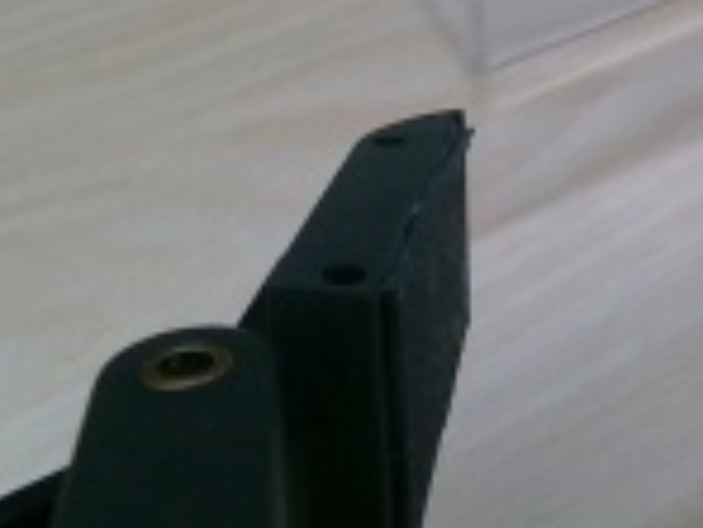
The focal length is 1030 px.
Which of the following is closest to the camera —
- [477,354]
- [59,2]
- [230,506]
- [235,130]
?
[230,506]

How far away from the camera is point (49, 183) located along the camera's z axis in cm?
20.1

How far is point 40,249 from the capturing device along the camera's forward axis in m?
0.19

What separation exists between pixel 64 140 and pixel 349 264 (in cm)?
13.6

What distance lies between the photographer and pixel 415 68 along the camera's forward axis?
206 mm

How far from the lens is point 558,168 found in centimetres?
18.9

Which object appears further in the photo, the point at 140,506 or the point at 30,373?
the point at 30,373

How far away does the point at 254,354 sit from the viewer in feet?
0.26

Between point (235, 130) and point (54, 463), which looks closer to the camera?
point (54, 463)

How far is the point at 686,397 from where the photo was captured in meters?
0.16

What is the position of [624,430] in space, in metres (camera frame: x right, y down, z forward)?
(0.043, 0.027, 0.161)

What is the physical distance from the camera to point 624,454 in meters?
0.16

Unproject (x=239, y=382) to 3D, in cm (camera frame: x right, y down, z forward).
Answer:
(-0.7, 0.8, 7.5)

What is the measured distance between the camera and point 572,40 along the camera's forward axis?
20.5cm

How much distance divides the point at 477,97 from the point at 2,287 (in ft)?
0.29

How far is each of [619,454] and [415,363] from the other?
0.09 metres

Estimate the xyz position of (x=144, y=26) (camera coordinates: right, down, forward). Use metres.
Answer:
(-0.039, -0.048, 0.219)

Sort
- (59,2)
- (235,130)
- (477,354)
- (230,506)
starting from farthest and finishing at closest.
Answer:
(59,2) > (235,130) > (477,354) > (230,506)

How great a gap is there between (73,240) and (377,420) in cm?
12.4

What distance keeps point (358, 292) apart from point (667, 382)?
10.2 centimetres

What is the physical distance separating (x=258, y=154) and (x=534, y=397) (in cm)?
7.0

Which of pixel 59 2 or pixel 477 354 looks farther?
pixel 59 2

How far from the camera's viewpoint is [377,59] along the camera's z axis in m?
0.21
